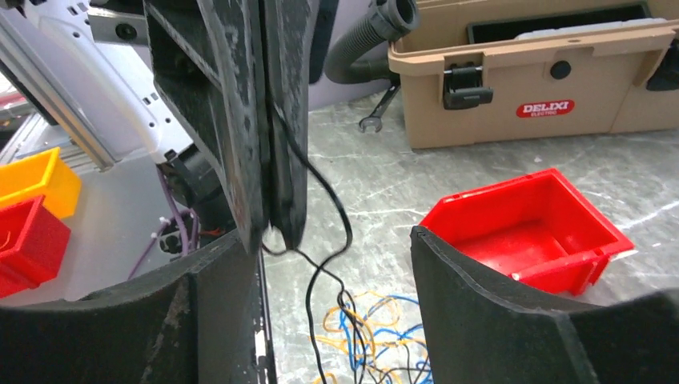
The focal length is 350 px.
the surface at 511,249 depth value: 425 mm
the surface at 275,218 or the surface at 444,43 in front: The surface at 275,218
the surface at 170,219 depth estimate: 556 mm
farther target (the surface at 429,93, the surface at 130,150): The surface at 130,150
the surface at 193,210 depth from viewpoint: 501 mm
